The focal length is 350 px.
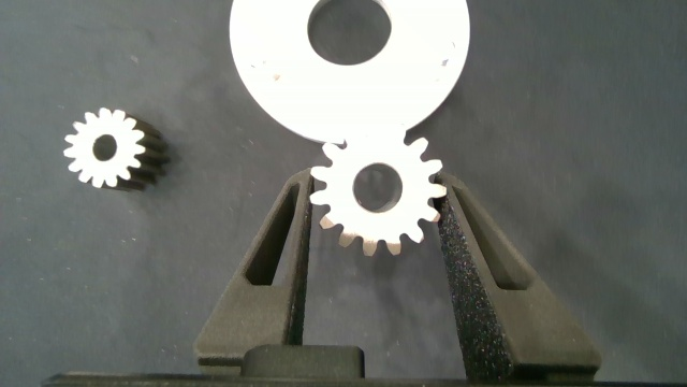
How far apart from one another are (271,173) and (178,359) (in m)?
0.119

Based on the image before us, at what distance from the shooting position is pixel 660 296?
0.634ft

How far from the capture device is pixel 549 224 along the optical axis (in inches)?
7.79

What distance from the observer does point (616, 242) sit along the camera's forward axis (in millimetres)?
196

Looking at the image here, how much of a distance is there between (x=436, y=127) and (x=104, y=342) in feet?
0.752

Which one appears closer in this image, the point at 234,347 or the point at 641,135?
the point at 234,347

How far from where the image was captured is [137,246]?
0.203 meters

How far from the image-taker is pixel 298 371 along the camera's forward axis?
0.060m

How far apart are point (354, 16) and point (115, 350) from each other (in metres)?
0.242

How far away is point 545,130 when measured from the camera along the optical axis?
202 mm

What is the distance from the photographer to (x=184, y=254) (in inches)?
7.97

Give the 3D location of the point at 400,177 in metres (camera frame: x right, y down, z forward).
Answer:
(0.017, -0.005, 0.106)

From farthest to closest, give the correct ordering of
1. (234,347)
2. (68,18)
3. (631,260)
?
(68,18) > (631,260) > (234,347)

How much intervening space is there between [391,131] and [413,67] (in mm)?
111

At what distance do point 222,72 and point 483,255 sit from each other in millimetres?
186

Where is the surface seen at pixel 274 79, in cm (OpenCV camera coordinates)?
(-4.0, -6.6, 20.2)

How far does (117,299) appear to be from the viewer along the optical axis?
0.659 ft

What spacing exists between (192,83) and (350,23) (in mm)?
103

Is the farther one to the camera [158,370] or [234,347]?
[158,370]

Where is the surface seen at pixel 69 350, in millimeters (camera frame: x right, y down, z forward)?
(-158, 91, 199)

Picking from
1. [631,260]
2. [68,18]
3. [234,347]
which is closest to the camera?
[234,347]

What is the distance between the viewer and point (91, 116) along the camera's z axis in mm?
186

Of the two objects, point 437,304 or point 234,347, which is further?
point 437,304
